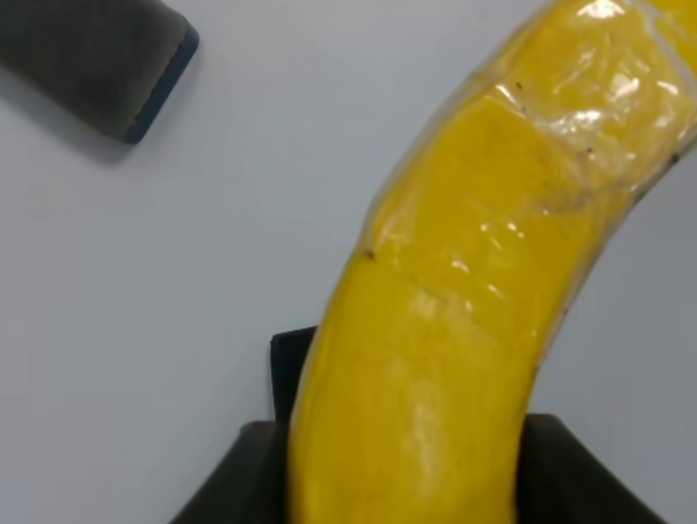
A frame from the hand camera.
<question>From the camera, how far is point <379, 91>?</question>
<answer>about 32.1 cm</answer>
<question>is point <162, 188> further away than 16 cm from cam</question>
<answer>yes</answer>
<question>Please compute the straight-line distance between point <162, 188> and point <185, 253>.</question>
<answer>about 2.8 cm</answer>
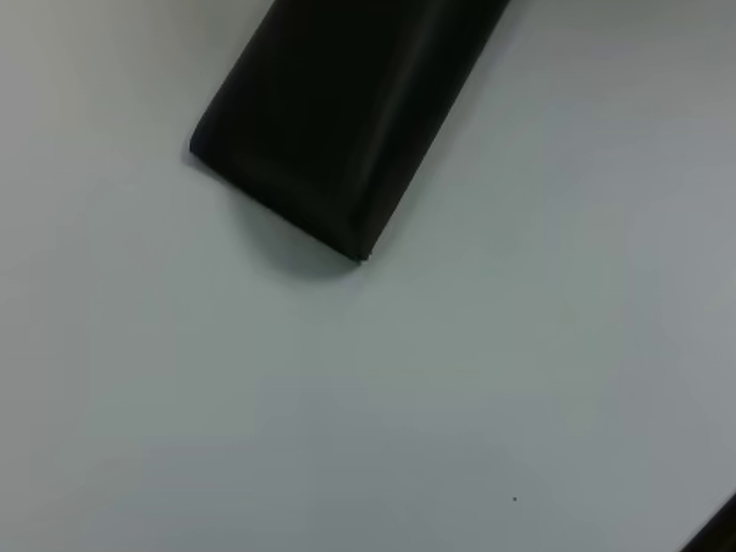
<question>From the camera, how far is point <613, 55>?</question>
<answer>about 35.5 cm</answer>
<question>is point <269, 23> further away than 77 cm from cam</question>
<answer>no</answer>
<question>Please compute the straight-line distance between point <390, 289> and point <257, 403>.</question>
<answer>about 5.5 cm</answer>
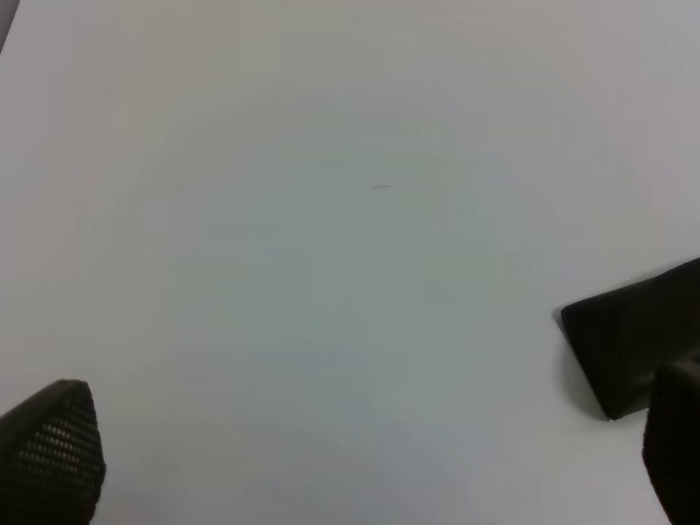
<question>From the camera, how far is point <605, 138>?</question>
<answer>about 47.5 cm</answer>
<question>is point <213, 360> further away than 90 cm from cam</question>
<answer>no</answer>
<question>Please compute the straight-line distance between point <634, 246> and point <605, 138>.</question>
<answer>about 9.2 cm</answer>
